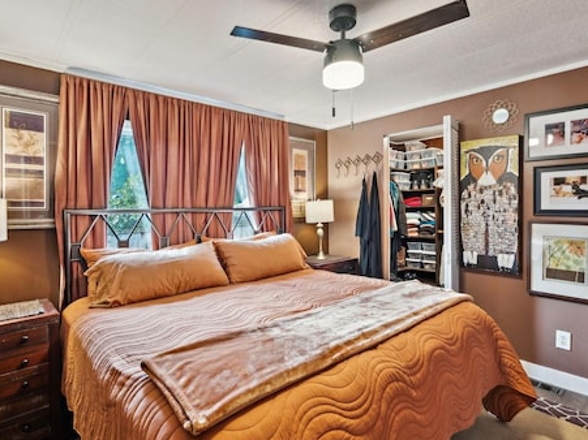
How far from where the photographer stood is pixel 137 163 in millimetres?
2942

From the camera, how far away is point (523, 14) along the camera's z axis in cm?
191

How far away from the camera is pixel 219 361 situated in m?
1.26

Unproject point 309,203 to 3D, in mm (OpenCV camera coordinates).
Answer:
(175, -193, 3987)

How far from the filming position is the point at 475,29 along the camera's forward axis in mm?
2059

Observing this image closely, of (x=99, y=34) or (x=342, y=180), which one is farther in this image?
(x=342, y=180)

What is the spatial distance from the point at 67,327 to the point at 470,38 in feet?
10.0

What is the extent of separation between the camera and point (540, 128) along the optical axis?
2805 millimetres

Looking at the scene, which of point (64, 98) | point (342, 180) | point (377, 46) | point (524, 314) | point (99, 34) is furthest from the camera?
point (342, 180)

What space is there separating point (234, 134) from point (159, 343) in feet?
7.89

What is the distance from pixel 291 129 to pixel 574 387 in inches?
139

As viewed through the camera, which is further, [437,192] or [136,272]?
[437,192]

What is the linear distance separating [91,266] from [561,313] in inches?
140

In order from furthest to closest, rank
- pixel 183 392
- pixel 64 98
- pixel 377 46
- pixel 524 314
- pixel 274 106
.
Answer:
pixel 274 106, pixel 524 314, pixel 64 98, pixel 377 46, pixel 183 392

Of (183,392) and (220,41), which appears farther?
(220,41)

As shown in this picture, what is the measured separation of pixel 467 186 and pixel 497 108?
2.35ft

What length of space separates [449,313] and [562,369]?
5.50 ft

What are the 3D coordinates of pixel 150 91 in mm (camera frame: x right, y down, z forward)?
(-1244, -1114, 2943)

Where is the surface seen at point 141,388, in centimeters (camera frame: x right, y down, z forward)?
(-51, 57, 117)

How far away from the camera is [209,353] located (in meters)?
1.32

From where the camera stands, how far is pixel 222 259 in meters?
2.85

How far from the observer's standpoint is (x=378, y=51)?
7.63 ft

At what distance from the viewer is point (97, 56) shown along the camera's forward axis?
2339 mm
